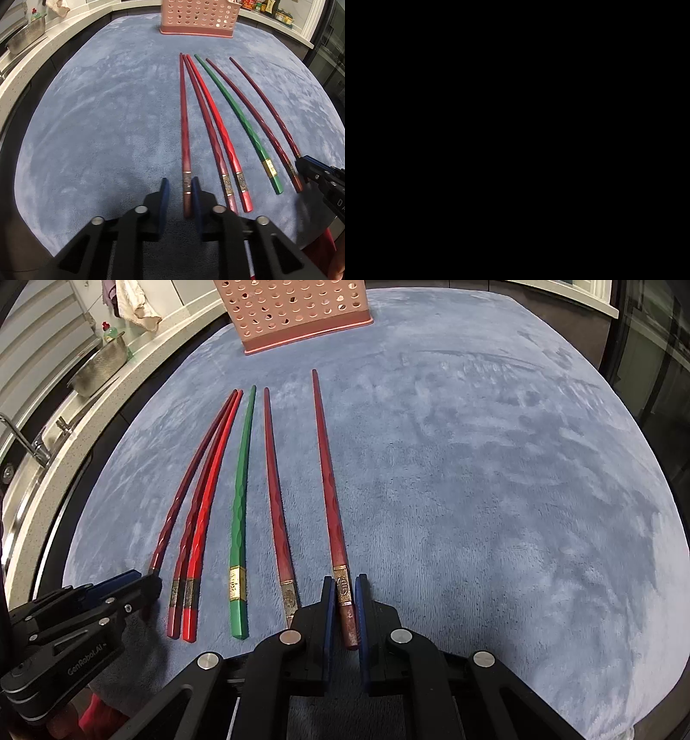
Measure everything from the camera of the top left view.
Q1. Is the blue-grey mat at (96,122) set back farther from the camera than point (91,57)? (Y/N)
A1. N

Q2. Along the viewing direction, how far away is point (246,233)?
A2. Roughly 0.058 m

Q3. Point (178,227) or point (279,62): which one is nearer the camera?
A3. Point (178,227)

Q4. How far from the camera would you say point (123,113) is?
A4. Roughly 0.157 m

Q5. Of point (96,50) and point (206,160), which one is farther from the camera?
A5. Point (96,50)

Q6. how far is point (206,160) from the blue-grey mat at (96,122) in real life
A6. Roughly 0.127 m

